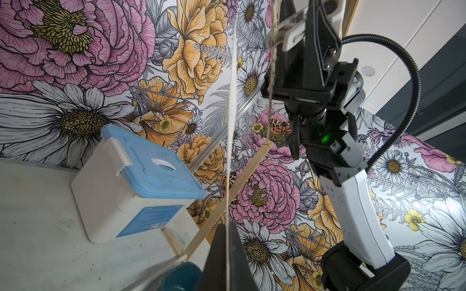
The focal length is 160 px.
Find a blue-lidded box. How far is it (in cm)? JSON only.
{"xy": [133, 185], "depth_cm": 33.1}
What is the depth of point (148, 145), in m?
0.536
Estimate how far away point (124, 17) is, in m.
0.392
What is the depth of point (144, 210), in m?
0.403
